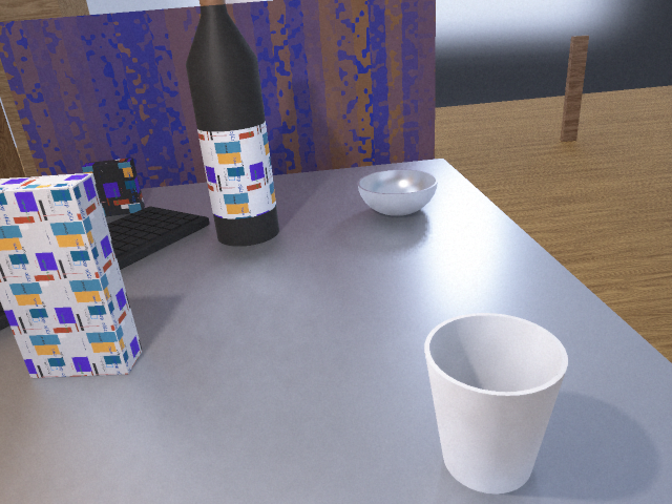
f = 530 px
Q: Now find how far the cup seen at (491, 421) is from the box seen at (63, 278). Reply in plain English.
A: The distance is about 34.7 cm.
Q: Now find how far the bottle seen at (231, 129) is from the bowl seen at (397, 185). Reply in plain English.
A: The distance is about 29.2 cm.
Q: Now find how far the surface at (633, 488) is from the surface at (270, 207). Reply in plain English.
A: The distance is about 51.6 cm.
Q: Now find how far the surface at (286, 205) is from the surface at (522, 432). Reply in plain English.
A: The distance is about 60.3 cm.
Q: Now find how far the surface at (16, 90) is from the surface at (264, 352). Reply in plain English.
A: The distance is about 83.3 cm.
